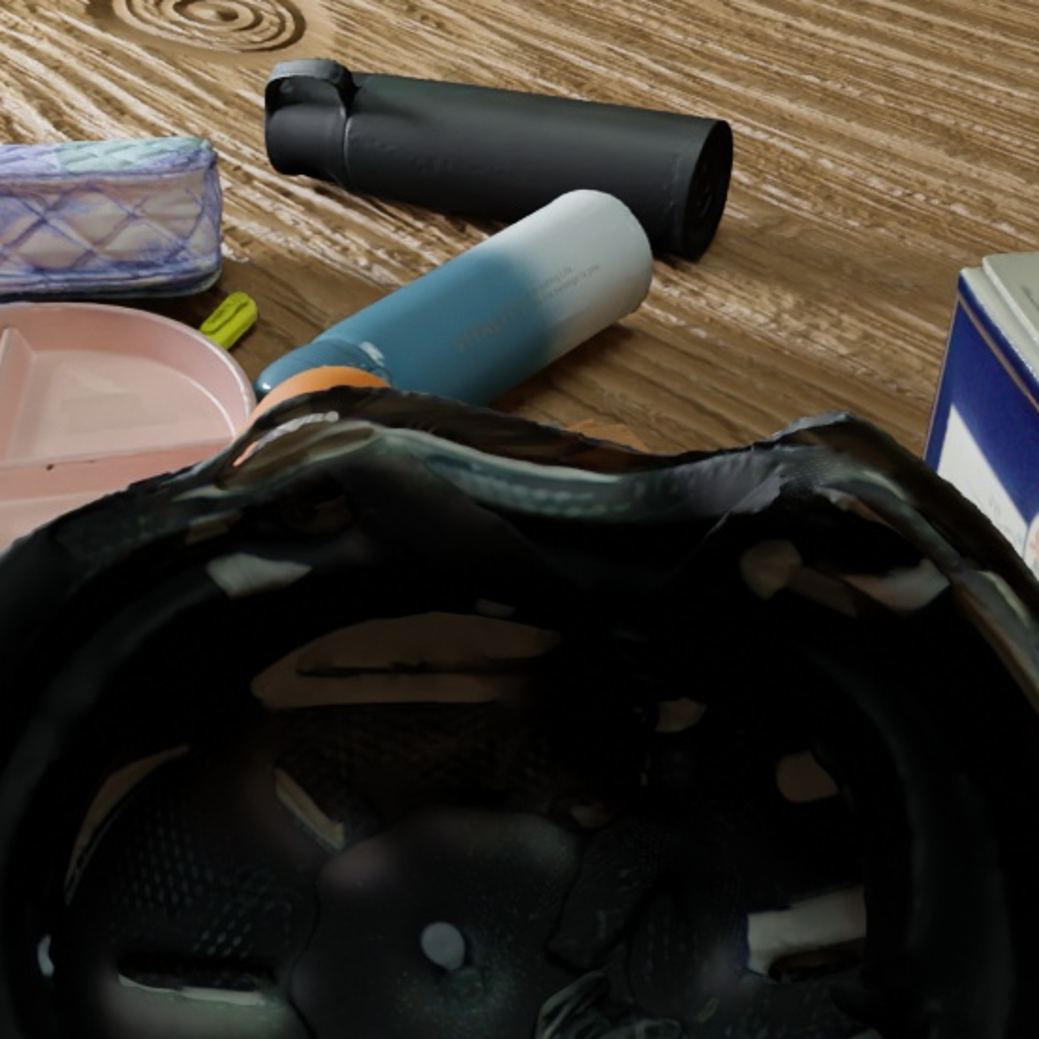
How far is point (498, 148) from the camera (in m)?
0.86
